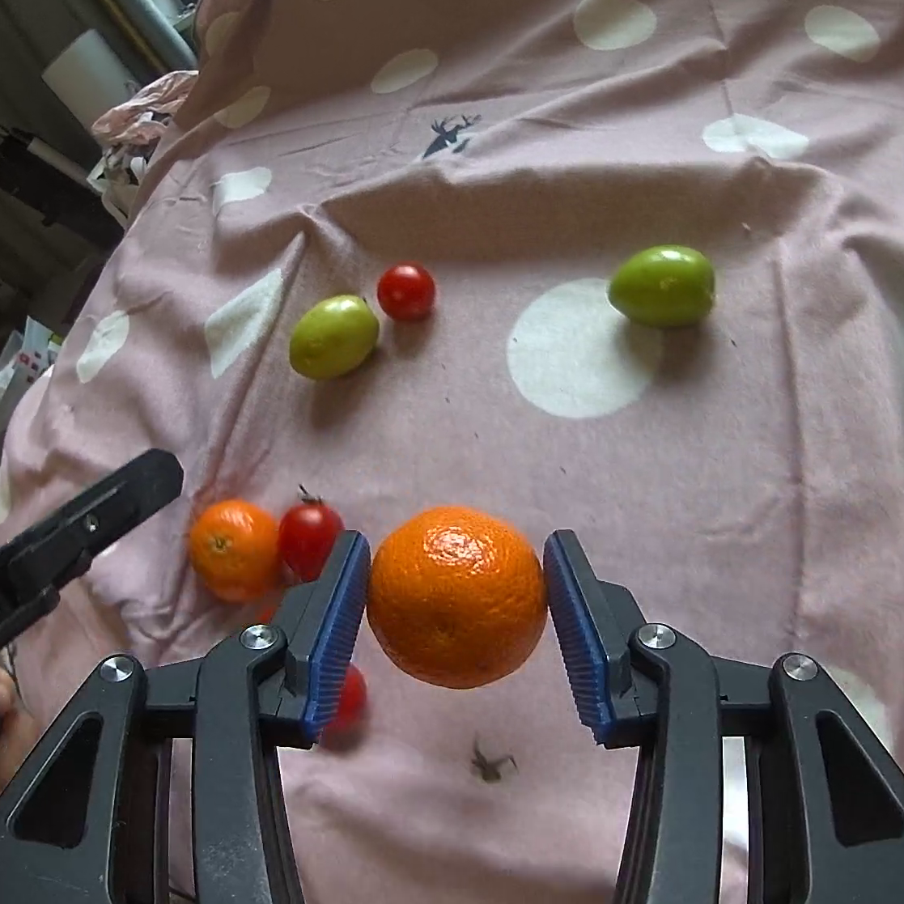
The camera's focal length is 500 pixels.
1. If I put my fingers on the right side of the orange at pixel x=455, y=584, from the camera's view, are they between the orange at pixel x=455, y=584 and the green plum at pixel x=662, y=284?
yes
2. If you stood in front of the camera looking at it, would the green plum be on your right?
no
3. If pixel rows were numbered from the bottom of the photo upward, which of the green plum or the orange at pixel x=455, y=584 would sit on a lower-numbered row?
the orange
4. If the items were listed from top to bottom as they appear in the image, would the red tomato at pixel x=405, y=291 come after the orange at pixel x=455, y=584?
no
